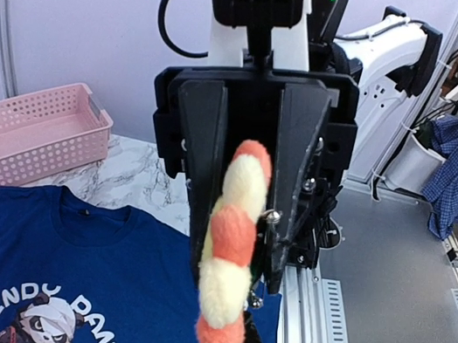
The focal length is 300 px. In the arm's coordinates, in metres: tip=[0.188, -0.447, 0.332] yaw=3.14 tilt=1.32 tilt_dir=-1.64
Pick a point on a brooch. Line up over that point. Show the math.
Brooch: at (232, 245)
Spot straight below the gripper: below the image
Error right in the image: about -0.012 m
Error up in the image: about -0.001 m
Image right, in the arm's axes = (cos(yaw), sin(yaw)) = (cos(3.14), sin(3.14)) = (-1.000, 0.002)
Image up, in the arm's axes = (-sin(yaw), cos(yaw)) = (-0.002, -1.000)
Move = error right * image right + error up * image up = -0.012 * (-1.000, 0.002) + (-0.001) * (-0.002, -1.000) = (0.012, 0.001) m
Target = tip + move = (0.188, -0.447) + (0.012, 0.001) = (0.200, -0.446) m
Length of the move = sqrt(0.012^2 + 0.001^2) = 0.012 m
Lined up before moving (within 0.02 m)? 0.012 < 0.02, so yes
